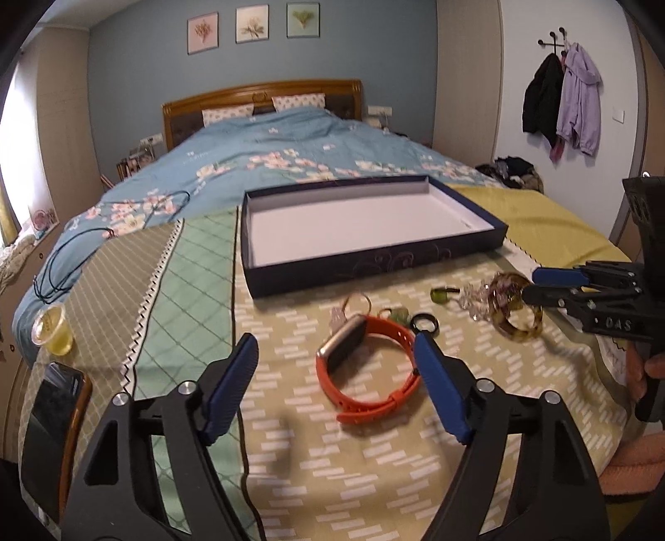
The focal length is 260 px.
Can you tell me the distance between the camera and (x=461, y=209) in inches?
13.38

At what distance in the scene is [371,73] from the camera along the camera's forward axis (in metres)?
1.909

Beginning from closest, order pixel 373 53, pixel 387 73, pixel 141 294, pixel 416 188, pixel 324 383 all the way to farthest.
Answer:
pixel 324 383 < pixel 141 294 < pixel 416 188 < pixel 373 53 < pixel 387 73

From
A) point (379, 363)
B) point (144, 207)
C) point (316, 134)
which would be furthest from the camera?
point (316, 134)

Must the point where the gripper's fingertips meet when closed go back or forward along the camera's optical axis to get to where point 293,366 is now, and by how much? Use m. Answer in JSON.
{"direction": "forward", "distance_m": 0.028}

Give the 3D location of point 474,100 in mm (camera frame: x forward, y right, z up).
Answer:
(1665, 1233, 1494)

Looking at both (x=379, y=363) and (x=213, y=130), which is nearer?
(x=379, y=363)

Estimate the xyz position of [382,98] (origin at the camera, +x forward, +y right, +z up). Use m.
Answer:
(2.084, 0.458, 1.660)

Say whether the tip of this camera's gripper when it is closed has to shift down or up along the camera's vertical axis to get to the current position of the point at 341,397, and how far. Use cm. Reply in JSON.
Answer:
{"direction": "down", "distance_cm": 3.6}

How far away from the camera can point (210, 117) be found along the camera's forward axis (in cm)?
165.9

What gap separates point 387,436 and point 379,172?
0.821 m

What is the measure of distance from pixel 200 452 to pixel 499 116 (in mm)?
2339

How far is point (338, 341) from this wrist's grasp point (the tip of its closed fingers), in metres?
0.020

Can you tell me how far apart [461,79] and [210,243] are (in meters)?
2.601

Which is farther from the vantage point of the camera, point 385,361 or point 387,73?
point 387,73

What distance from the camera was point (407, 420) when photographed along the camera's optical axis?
127 mm

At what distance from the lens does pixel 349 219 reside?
0.321 meters

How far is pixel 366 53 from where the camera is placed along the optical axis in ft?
5.786

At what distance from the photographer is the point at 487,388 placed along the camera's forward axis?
6.7 centimetres

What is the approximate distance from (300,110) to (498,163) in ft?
5.053

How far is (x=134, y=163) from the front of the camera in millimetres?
1652

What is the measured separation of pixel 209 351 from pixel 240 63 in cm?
245.2

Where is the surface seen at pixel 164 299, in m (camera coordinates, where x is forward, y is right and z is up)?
(0.203, -0.163, -0.029)

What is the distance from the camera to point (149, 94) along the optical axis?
57.73 inches

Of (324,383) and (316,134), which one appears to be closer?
(324,383)

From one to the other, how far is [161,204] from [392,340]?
0.835 metres

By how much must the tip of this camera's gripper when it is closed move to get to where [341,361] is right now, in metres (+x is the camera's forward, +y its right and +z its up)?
(0.030, 0.004, -0.026)
